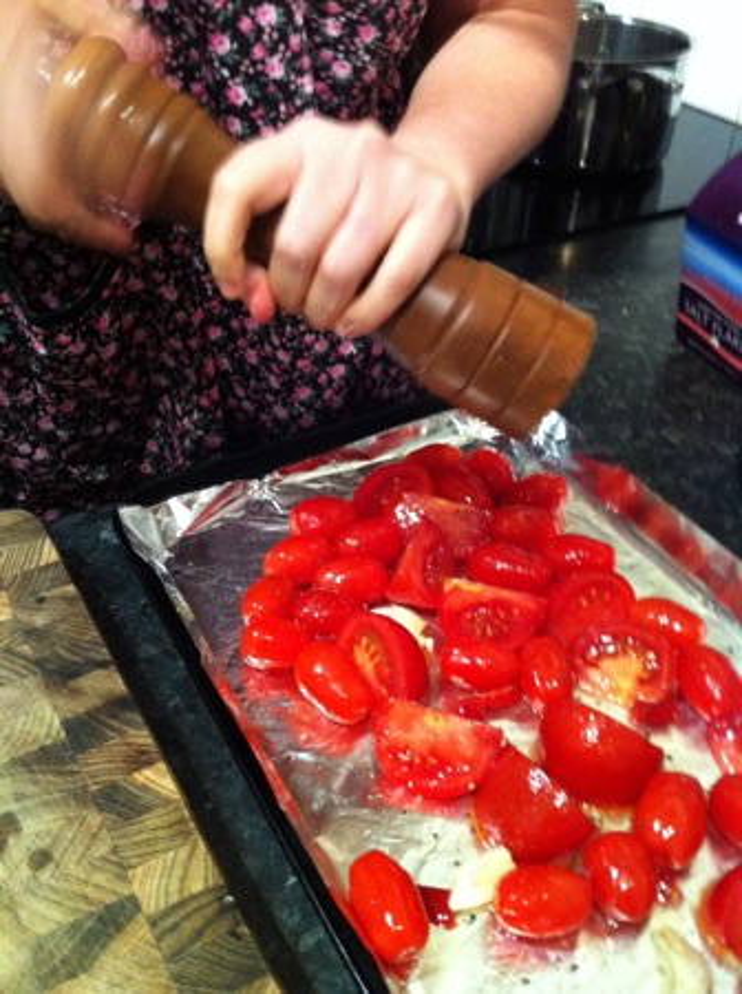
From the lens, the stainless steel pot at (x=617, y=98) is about 1.271 m away.
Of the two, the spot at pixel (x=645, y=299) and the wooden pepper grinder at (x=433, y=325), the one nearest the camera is the wooden pepper grinder at (x=433, y=325).
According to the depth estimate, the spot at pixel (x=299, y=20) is 0.862 m from the camera.
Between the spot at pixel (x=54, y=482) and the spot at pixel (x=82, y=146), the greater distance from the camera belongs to the spot at pixel (x=54, y=482).
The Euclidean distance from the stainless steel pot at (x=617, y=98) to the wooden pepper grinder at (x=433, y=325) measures 0.632 m.
